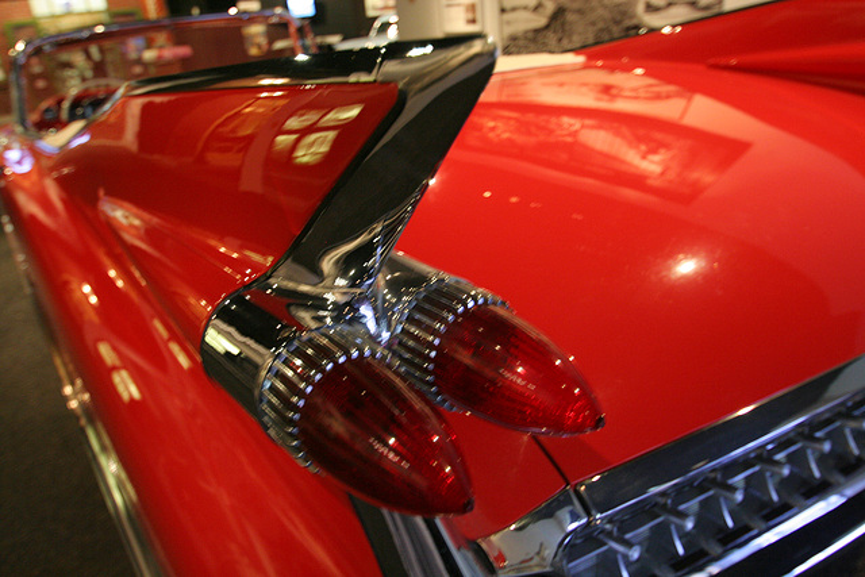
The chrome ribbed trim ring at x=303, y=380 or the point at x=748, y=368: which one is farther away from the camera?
point at x=748, y=368
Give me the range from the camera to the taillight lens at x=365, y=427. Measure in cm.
64.6
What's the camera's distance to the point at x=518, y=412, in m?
0.702
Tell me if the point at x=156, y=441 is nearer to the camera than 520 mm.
no
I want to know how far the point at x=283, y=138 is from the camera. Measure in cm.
72.4
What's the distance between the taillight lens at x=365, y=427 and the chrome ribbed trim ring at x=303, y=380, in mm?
61
